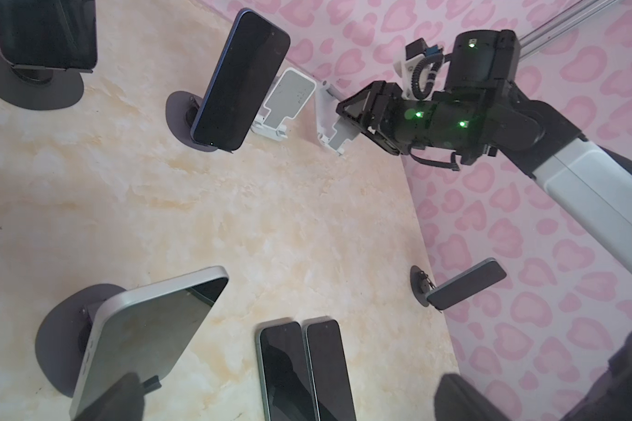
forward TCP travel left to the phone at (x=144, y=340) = 7 cm
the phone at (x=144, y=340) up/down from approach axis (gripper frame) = 6 cm down
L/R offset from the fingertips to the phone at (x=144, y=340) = 8 cm left
